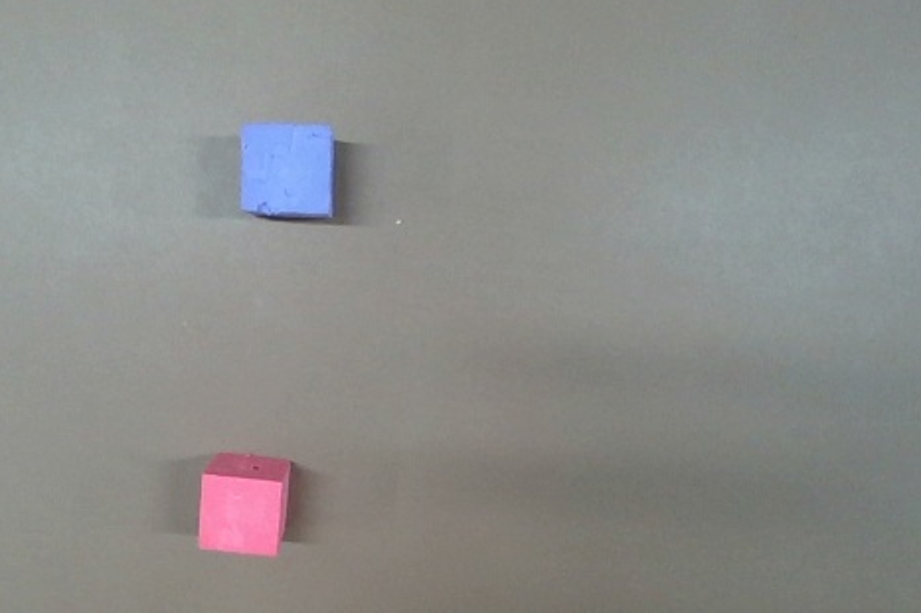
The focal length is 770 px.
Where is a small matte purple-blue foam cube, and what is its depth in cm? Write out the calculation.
Pixel: (287, 159)
Edge pixels: (242, 170), (333, 170)
Apparent size = 333 - 242 = 91 px
True size ~ 6.2 cm
Distance = focal length * true size / apparent size = 770 * 6.2 / 91 = 52.5 cm
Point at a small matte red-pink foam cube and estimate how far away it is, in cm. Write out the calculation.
Pixel: (244, 485)
Edge pixels: (238, 553), (248, 456)
Apparent size = sqrt((248 - 238)**2 + (553 - 456)**2) = 98 px
True size ~ 7.4 cm
Distance = focal length * true size / apparent size = 770 * 7.4 / 98 = 58.1 cm
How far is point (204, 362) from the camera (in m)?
0.604
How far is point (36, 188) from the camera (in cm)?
57.9
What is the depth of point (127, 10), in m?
0.556
